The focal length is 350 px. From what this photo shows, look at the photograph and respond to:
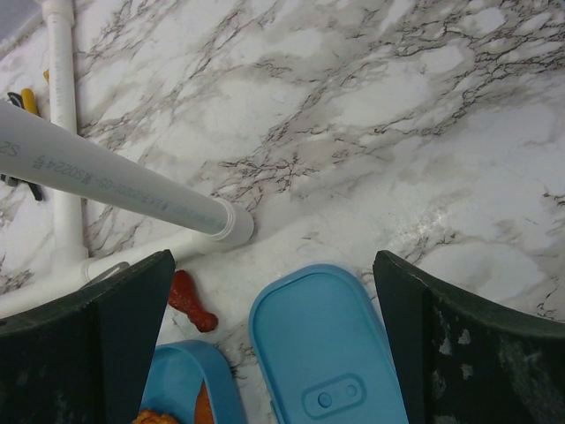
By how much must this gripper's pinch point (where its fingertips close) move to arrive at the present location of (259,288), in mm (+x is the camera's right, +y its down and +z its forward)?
(-15, 43, 144)

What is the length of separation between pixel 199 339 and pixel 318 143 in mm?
200

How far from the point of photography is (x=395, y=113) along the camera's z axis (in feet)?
0.924

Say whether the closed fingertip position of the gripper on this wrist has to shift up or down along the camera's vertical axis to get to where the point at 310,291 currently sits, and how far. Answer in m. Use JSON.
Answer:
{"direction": "down", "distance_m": 0.041}

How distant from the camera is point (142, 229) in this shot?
346mm

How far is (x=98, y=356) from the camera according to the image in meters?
0.091

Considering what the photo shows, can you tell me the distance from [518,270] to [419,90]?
0.506 feet

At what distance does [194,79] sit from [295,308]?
25.4 cm

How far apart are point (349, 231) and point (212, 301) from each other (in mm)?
135

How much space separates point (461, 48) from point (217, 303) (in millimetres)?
292

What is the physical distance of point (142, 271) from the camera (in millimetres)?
120

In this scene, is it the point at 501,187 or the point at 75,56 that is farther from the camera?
the point at 75,56

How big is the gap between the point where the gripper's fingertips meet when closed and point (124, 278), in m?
0.060

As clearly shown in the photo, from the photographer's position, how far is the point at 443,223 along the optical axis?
25.4 cm

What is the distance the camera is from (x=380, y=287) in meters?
0.140

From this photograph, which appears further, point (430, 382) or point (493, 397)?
point (430, 382)

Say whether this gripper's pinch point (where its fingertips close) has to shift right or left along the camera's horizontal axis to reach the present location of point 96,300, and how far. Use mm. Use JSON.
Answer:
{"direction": "left", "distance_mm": 45}

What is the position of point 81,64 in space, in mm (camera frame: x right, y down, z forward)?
(-254, -188, 427)

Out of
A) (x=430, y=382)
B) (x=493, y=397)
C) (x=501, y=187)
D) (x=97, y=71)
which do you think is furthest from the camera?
(x=97, y=71)

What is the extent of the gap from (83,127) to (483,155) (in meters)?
0.417

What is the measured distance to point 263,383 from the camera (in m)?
0.276

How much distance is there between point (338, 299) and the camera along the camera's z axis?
0.263 metres

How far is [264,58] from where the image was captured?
33.6 cm

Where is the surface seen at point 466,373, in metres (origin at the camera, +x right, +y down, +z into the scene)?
(0.039, 0.034, 0.073)

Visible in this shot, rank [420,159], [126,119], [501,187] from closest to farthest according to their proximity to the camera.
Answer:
[501,187]
[420,159]
[126,119]

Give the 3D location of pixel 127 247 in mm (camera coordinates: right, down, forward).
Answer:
(-159, 34, 348)
